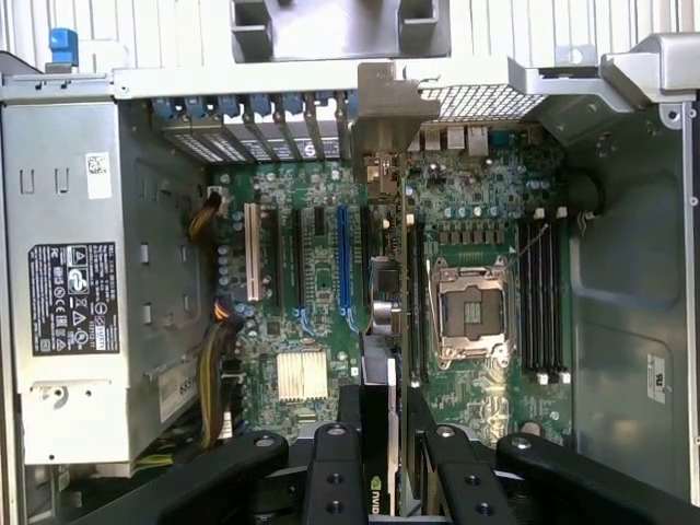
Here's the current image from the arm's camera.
How far from the camera would you say the point at <479, 466> is? Tell me briefly. Estimated at 9.4 cm.
How far from the camera would you say the point at <616, 210> is? Tell me briefly. Estimated at 32.8 cm.
How far from the camera would you say the point at <532, 374> is? Tell me briefly. Estimated at 38.7 cm.
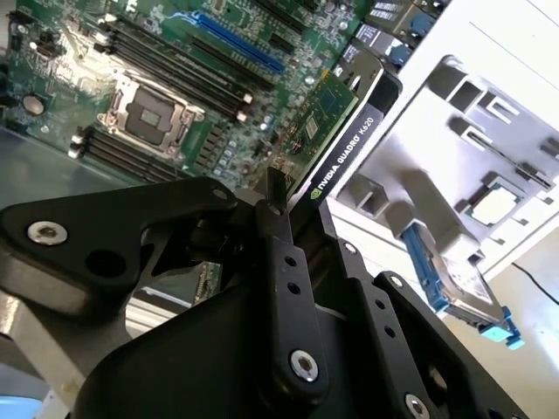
How far from the camera would you say the point at <240, 68> is? Tell me briefly. Estimated at 34.6 cm.
How far from the camera would you say the point at <120, 147> is? Tell me briefly. Estimated at 39.3 cm.
How far from the camera would you say the point at <95, 295> is? Tell me briefly. Estimated at 6.2 cm.
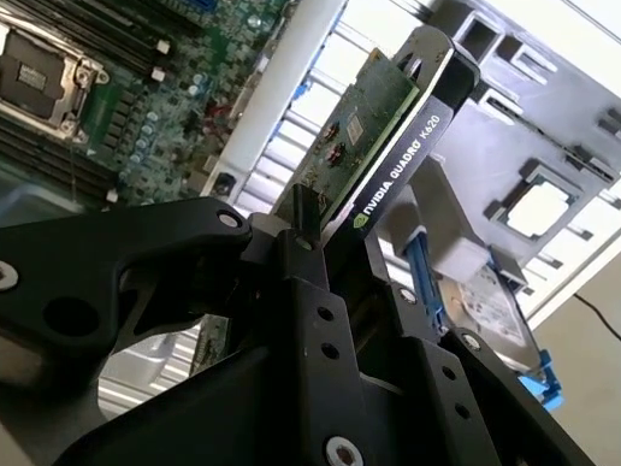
How far from the camera would you say the point at <513, 100> is? Tell me briefly. Estimated at 37.8 cm.
How far from the camera would you say the point at <232, 384> is? Tell me briefly. Estimated at 7.5 cm.
How far from the camera would you say the point at <93, 116> is? Tell me briefly. Estimated at 37.6 cm.
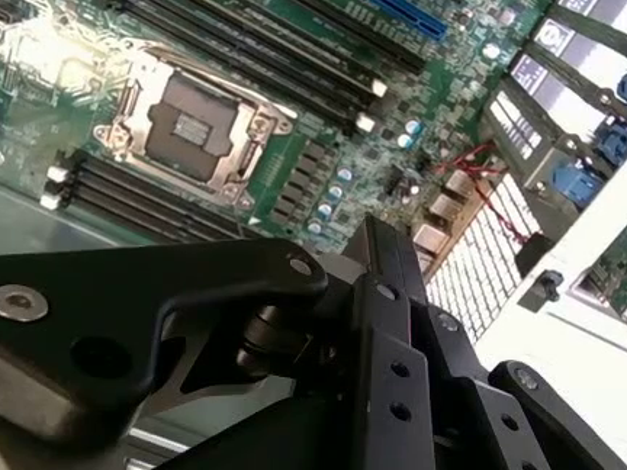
How far from the camera would you say the point at <299, 21> is? Tell me briefly. Estimated at 31.4 cm.
How far from the camera would you say the point at <526, 129> is? Tell me briefly. Estimated at 25.8 cm.
How far from the camera would you say the point at <473, 290> is? Tell me briefly. Estimated at 27.4 cm.
